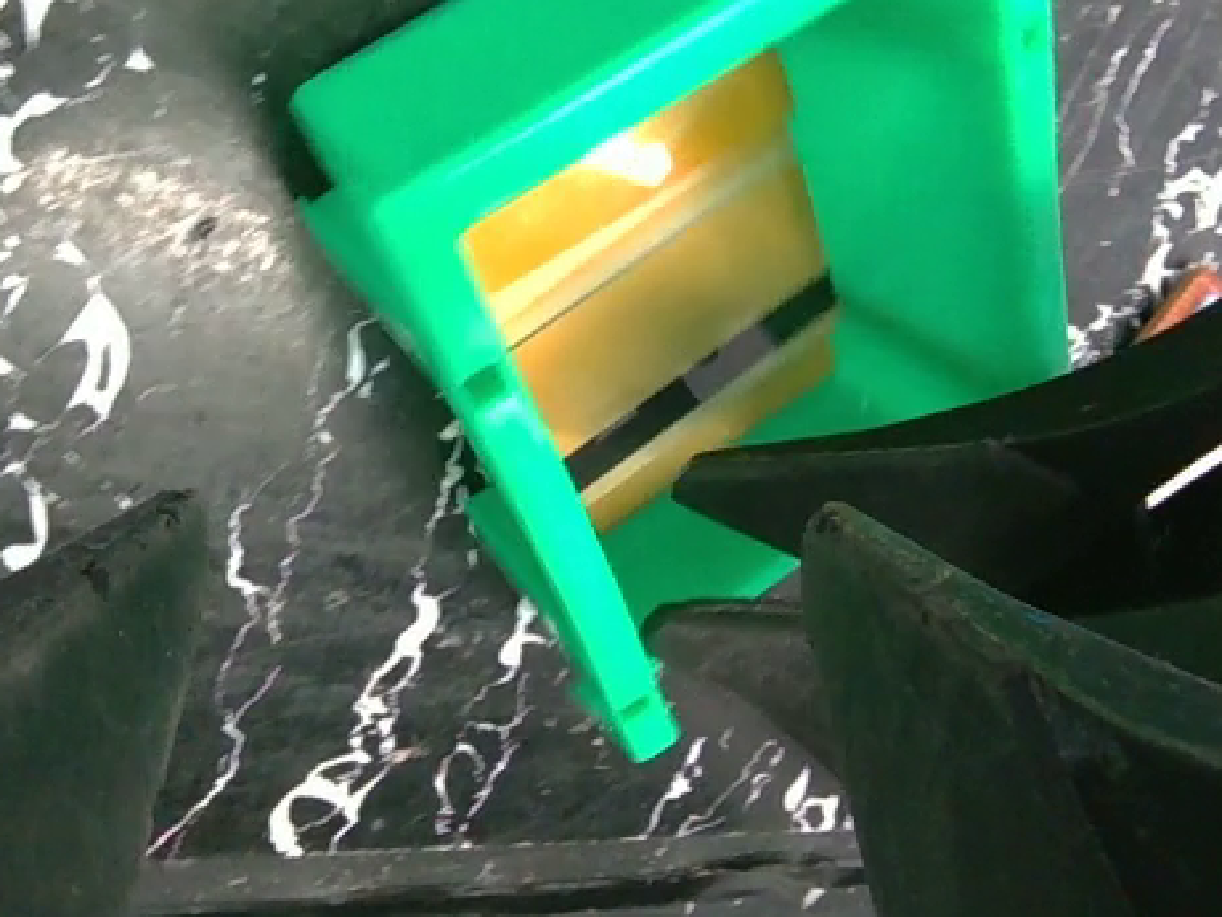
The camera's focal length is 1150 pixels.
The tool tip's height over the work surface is 10.7 centimetres.
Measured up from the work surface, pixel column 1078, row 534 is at 10.3 centimetres.
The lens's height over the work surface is 21.6 centimetres.
